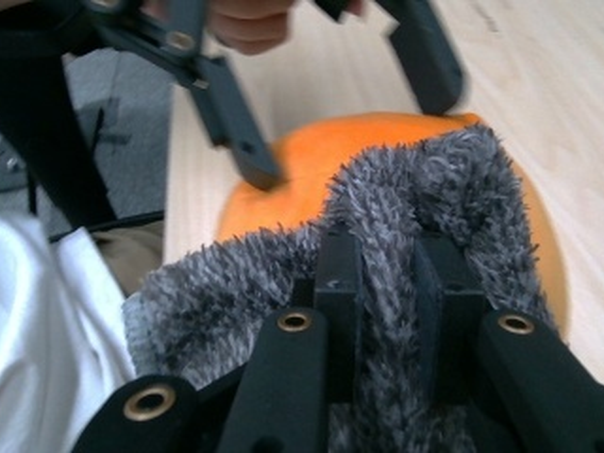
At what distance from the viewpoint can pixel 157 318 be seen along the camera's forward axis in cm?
9.7

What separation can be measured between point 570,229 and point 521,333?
187 mm

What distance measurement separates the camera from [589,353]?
177 mm

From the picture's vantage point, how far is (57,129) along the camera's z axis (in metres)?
0.42

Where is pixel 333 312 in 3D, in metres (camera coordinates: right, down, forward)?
(0.006, 0.015, 0.073)

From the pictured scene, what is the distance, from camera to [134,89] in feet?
4.83

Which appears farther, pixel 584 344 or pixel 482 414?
pixel 584 344

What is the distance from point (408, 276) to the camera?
0.289 ft

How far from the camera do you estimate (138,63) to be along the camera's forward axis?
156.6cm

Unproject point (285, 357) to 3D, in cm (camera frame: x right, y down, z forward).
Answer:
(-0.2, 1.9, 6.1)

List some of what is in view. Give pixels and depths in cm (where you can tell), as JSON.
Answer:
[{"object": "grey cloth", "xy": [223, 293], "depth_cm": 9.7}, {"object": "orange plush", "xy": [318, 155]}]

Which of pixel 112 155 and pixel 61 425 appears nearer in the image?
pixel 61 425

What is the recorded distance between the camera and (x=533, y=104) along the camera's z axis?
0.27m

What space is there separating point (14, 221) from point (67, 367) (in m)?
0.14

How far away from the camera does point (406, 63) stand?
0.16m

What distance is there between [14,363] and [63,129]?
0.26m

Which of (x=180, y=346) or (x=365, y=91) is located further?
(x=365, y=91)

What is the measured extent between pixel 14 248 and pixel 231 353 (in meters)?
0.28
